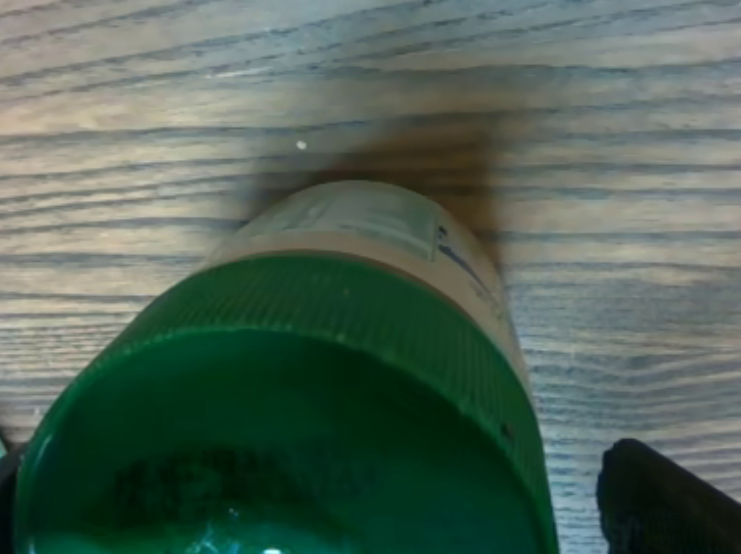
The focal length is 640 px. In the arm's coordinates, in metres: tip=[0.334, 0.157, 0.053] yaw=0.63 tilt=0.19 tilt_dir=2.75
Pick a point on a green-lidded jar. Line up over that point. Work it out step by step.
Green-lidded jar: at (289, 445)
Where the gripper would land: (383, 316)
Error right in the picture ≈ -0.004 m
Error up in the picture ≈ 0.019 m, ignoring height (the point only appears below the landing spot because of the viewpoint)
Picture right, in the arm's axes = (cos(yaw), sin(yaw)) = (cos(0.63), sin(0.63)) = (0.808, 0.589)
Picture up, in the arm's axes = (-sin(yaw), cos(yaw)) = (-0.589, 0.808)
Move = error right · picture right + error up · picture up = -0.004 · (0.808, 0.589) + 0.019 · (-0.589, 0.808) = (-0.014, 0.013) m
New position = tip + move = (0.334, 0.157) + (-0.014, 0.013) = (0.320, 0.170) m
Length of the move = √((-0.014)² + 0.013²) = 0.019 m
Lined up to begin with (within 0.02 m)? 0.019 < 0.02, so yes
